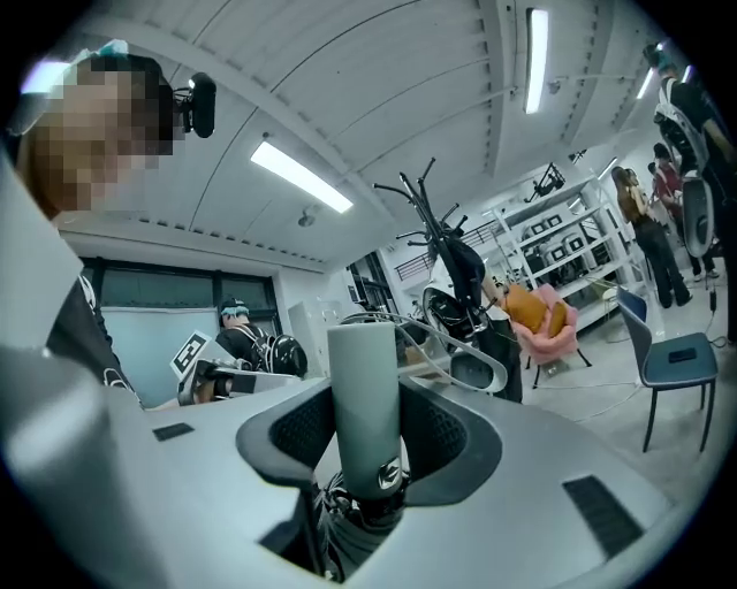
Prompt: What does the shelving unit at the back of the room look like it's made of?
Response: It seems to be made of metal.

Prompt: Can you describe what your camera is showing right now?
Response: A gripper holds a pale cylinder in a brightly lit indoor workspace, with a person close by on the left, other people in the background, a coat stand, shelves, a pink armchair and a dark chair.

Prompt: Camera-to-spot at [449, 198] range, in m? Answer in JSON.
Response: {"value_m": 2.89}

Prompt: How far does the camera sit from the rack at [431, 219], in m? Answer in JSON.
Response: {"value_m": 0.65}

